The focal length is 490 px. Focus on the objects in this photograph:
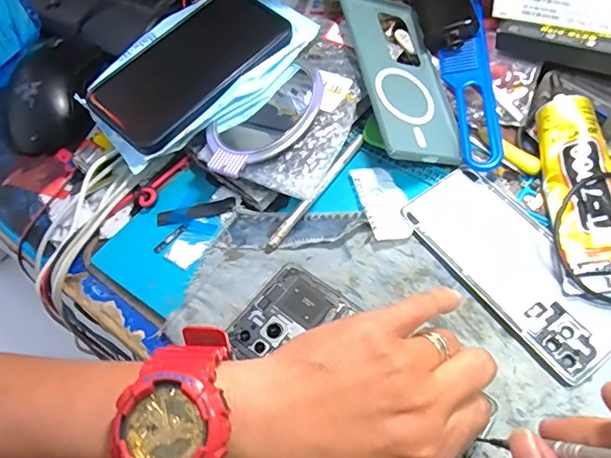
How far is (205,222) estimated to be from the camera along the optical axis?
378 millimetres

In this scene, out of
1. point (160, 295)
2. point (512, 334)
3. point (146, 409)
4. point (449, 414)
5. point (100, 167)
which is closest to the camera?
point (146, 409)

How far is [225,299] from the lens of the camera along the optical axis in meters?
0.342

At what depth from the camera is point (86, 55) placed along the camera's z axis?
46.8 cm

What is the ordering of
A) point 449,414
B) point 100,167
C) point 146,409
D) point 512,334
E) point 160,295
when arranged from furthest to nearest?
point 100,167 → point 160,295 → point 512,334 → point 449,414 → point 146,409

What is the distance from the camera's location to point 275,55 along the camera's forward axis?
1.303ft

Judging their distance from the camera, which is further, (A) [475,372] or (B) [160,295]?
(B) [160,295]

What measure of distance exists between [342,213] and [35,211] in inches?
9.68

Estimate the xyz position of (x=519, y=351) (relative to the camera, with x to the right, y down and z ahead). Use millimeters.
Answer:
(136, 78, 312)

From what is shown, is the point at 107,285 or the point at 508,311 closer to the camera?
the point at 508,311

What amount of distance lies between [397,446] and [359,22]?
329mm

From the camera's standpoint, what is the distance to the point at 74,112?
43.2 centimetres

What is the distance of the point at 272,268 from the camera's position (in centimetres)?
35.4

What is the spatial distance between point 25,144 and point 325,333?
1.095ft

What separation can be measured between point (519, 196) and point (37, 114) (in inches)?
15.66

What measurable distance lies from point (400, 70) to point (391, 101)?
0.140ft

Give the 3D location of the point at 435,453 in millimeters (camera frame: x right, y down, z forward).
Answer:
(60, 103, 226)

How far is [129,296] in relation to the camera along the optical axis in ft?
1.180

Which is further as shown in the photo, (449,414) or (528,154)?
(528,154)

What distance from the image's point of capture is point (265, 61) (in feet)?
1.289

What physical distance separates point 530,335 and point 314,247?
0.154 m

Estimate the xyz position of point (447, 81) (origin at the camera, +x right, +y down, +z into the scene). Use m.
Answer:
(0.120, -0.124, 0.414)

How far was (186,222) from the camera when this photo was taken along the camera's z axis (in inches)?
14.92
